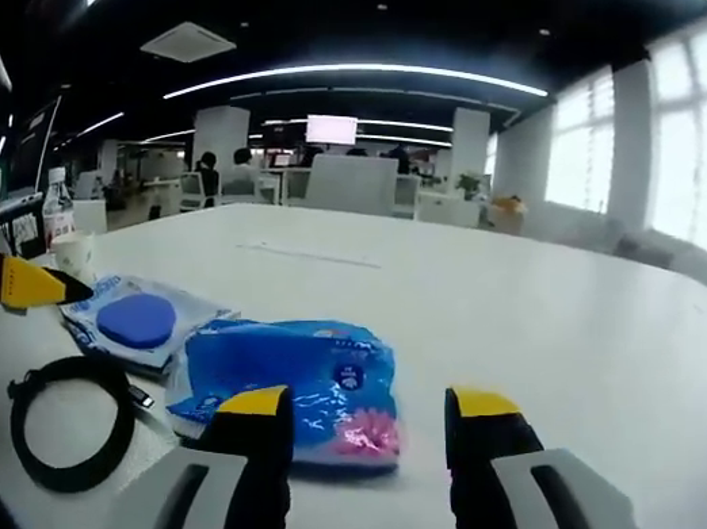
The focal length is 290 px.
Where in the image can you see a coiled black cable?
(71, 421)

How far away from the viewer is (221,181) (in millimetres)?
2910

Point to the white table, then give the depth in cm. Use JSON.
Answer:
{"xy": [555, 311], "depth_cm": 34.5}

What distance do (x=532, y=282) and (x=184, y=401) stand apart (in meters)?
0.55

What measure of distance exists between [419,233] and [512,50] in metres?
3.28

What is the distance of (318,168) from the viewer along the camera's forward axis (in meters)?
1.41

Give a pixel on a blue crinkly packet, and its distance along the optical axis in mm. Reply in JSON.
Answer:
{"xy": [285, 375], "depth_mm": 156}

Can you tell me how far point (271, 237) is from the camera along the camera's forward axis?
615mm

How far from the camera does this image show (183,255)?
45.9 centimetres

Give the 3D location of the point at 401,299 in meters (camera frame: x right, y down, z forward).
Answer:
(0.062, 0.046, 0.364)

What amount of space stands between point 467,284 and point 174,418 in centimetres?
42.5

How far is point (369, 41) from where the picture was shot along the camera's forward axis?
270.8 centimetres

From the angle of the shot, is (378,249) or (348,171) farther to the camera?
(348,171)

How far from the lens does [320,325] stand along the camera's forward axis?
17.5 centimetres

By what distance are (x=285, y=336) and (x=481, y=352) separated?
196 mm

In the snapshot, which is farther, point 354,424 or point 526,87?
point 526,87

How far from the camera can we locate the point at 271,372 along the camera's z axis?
15.6 cm

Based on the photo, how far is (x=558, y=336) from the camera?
0.28 metres

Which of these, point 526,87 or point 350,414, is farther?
point 526,87

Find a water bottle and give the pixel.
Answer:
(49, 218)

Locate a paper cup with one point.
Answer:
(75, 256)

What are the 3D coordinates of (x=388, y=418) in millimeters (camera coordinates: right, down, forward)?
(18, 83, 137)
